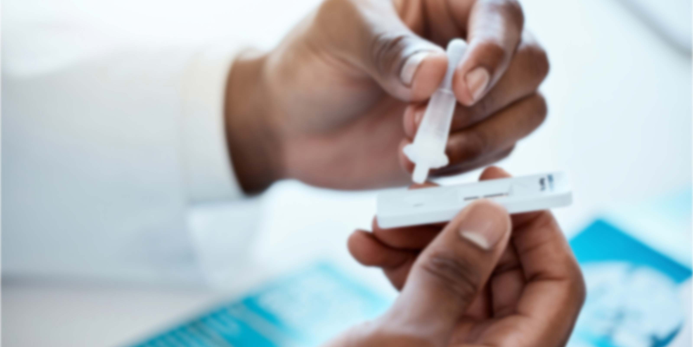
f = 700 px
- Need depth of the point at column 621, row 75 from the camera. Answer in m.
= 0.490
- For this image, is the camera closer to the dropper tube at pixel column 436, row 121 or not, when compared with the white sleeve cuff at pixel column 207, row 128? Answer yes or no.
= Yes.
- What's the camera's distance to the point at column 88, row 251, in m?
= 0.350
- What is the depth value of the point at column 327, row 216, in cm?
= 41.1
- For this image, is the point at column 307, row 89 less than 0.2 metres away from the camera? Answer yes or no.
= No.
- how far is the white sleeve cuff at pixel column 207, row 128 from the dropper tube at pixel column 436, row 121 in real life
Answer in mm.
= 141
